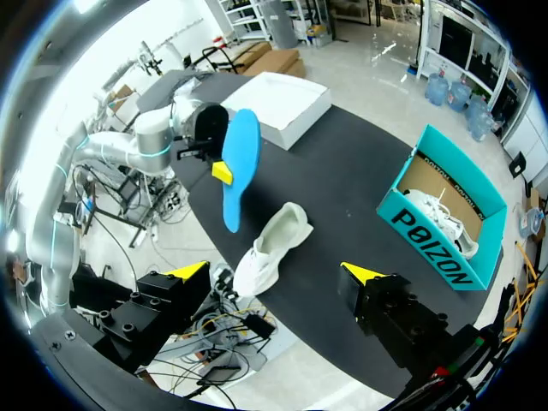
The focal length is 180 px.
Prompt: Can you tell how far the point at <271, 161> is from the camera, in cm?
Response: Approximately 62.7 centimeters.

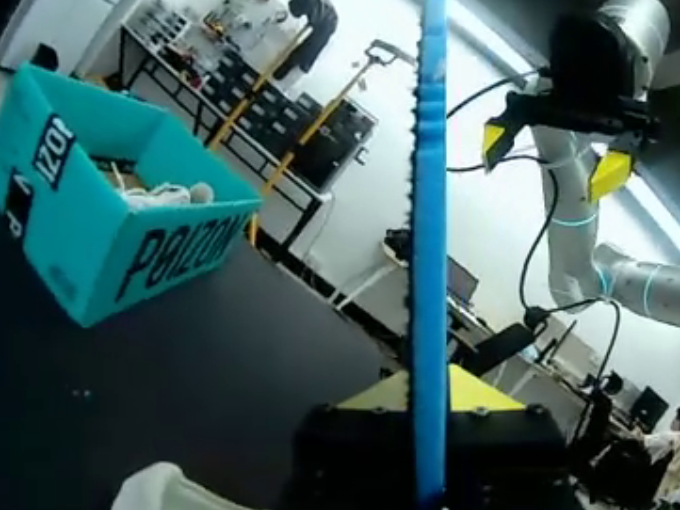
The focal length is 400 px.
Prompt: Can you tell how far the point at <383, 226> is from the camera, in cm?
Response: Approximately 325.3 centimeters.

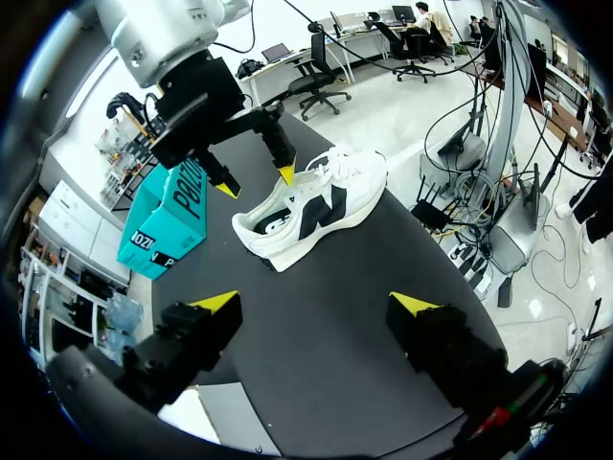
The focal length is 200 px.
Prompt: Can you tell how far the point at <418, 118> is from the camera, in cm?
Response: Approximately 155.5 centimeters.

